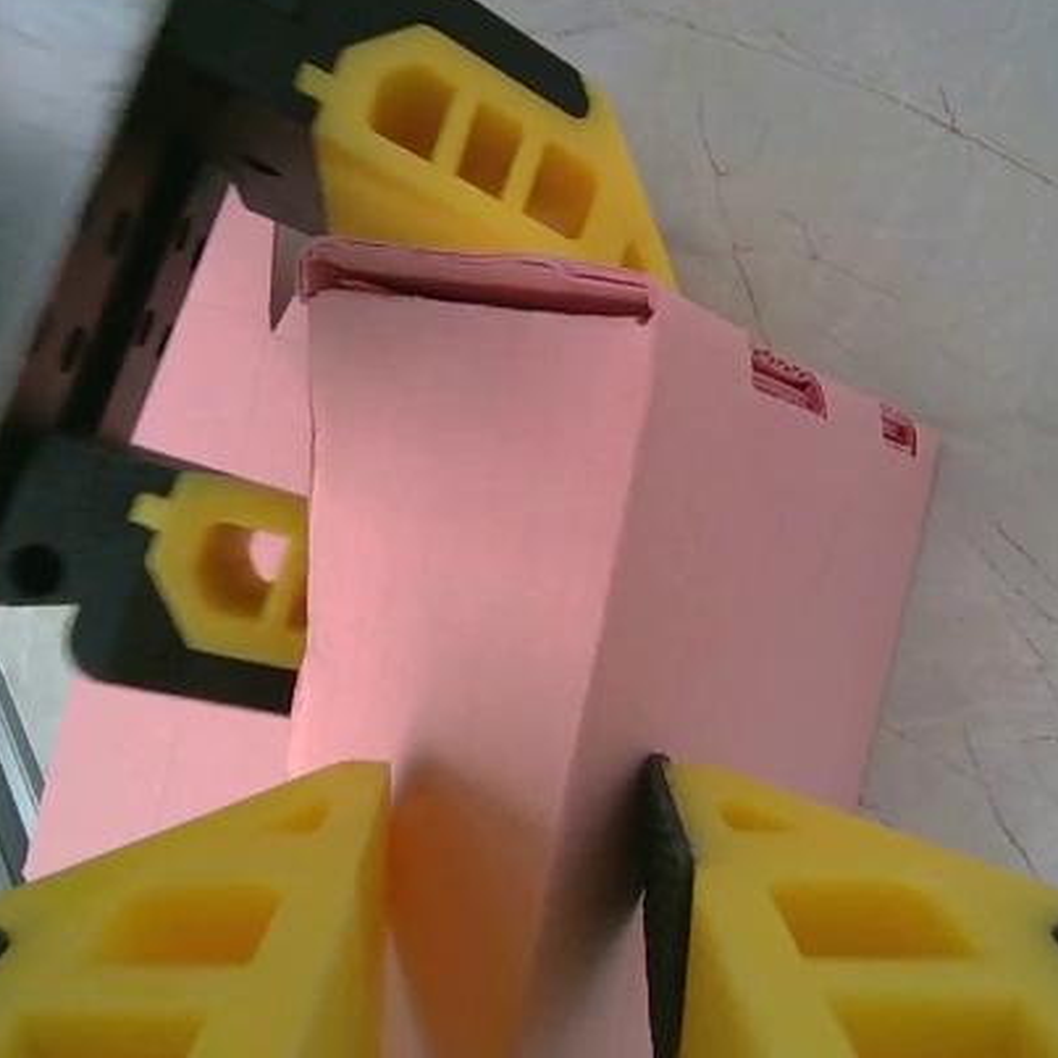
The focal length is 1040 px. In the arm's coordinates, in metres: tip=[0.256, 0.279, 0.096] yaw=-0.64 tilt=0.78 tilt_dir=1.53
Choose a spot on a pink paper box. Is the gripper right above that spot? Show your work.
Pink paper box: at (613, 539)
Spot straight below the gripper: (526, 820)
Error right in the picture ≈ 0.012 m
Error up in the picture ≈ 0.025 m
Picture right, in the arm's axes = (cos(yaw), sin(yaw)) = (cos(-0.64), sin(-0.64)) = (0.802, -0.597)
Picture up, in the arm's axes = (-sin(yaw), cos(yaw)) = (0.597, 0.802)
Move = error right × picture right + error up × picture up = 0.012 × (0.802, -0.597) + 0.025 × (0.597, 0.802) = (0.025, 0.013) m
Goal = tip + move = (0.256, 0.279) + (0.025, 0.013) = (0.281, 0.292) m
Length of the move = √(0.025² + 0.013²) = 0.028 m
Lined up (within 0.02 m)? 0.028 ≥ 0.02, so no
